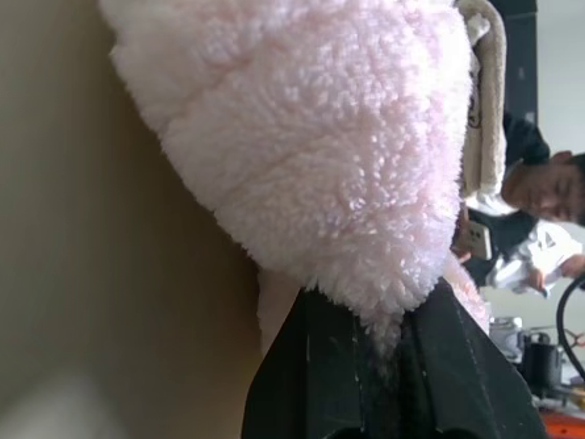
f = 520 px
How far into the scene is the surface at column 241, row 171, counting from the camera? Use a full sentence. Answer: The distance from the camera to the surface at column 241, row 171 is 66mm.
How far away from the viewer does the surface at column 230, row 30 sit? Use a full sentence. Answer: Along the camera's viewing axis, the surface at column 230, row 30 is 62mm out.
Checking: how far is the surface at column 41, row 276 from my camera right now? Tell me briefly. Answer: The depth at the surface at column 41, row 276 is 70mm.
what is distance of the surface at column 295, row 325 to the camera
Tell me briefly. Answer: The depth of the surface at column 295, row 325 is 67mm.
